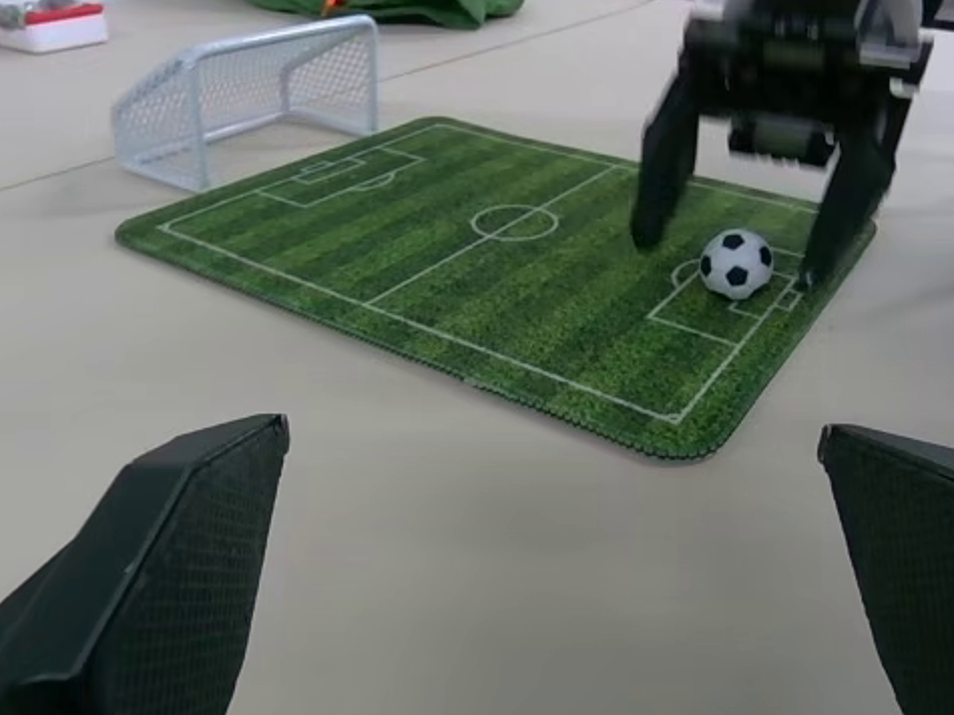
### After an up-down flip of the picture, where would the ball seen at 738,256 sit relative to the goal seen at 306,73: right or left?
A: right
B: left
A

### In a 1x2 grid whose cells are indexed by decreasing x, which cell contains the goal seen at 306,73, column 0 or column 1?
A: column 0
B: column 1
B

